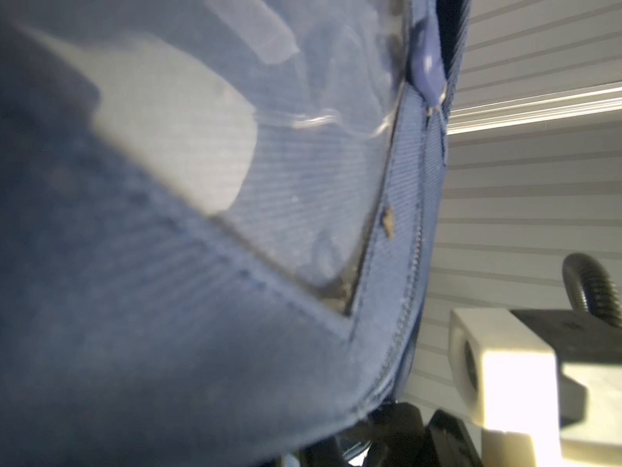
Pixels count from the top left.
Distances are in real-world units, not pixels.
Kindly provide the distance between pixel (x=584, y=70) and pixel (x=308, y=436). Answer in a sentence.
Taking depth into account, pixel (x=584, y=70) and pixel (x=308, y=436) are 0.722 metres apart.
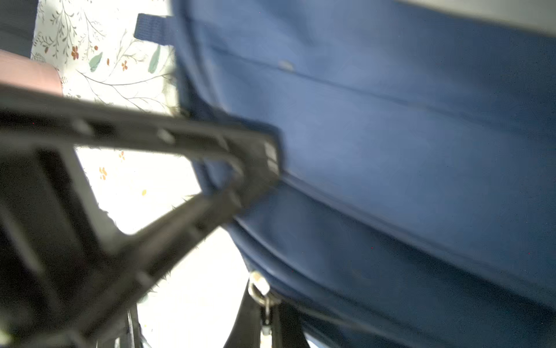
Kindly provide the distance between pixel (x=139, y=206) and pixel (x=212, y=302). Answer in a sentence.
Taking depth into account, pixel (x=139, y=206) and pixel (x=212, y=302) are 0.136 metres apart.
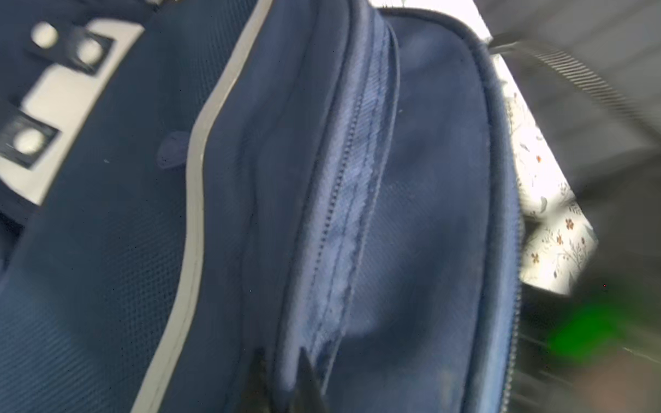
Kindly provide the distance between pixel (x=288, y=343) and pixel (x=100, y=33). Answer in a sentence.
Taking depth into account, pixel (x=288, y=343) and pixel (x=100, y=33) are 0.246 metres apart.
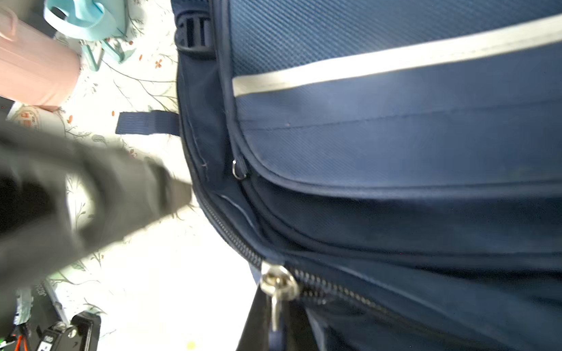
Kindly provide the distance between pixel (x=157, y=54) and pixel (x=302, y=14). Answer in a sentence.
Taking depth into account, pixel (x=157, y=54) and pixel (x=302, y=14) are 0.235 metres apart.
